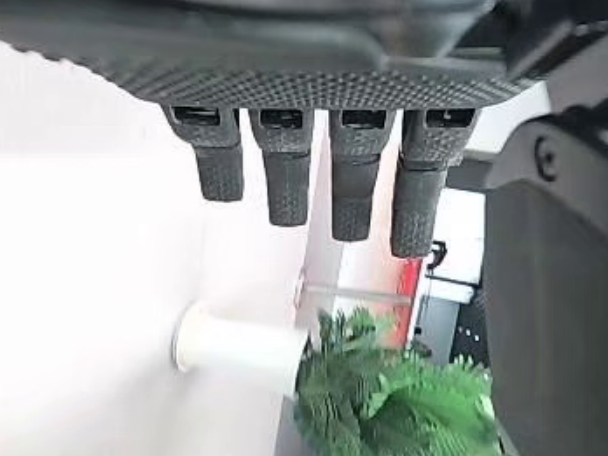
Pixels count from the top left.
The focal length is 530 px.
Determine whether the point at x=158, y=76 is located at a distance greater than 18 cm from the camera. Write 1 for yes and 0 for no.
0
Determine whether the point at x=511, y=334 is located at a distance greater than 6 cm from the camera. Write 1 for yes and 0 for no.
1
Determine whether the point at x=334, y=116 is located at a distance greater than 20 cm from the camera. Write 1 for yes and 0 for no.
0
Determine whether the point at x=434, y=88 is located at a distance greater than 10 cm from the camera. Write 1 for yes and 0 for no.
0
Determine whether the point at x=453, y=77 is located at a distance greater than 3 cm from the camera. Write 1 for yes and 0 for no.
1
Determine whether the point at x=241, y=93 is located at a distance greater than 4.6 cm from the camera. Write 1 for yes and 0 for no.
1
